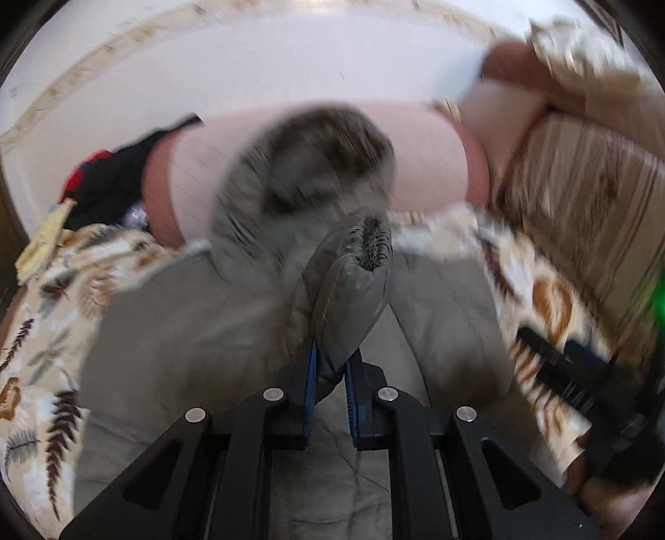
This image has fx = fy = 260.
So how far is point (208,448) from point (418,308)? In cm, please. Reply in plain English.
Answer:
I'd say 24.7 centimeters.
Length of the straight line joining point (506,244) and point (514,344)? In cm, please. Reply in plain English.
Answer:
Somewhere around 25.7 centimeters.
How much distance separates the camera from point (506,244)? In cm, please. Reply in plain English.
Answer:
43.2 centimeters or so.
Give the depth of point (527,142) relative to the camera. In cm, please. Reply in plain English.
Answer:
About 41.6 centimeters.
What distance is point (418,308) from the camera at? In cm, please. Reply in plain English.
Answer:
It's about 26.2 centimeters away.
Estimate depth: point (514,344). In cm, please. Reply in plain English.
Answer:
Close to 26.7 centimeters.
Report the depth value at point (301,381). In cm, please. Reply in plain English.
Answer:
Approximately 7.7 centimeters.
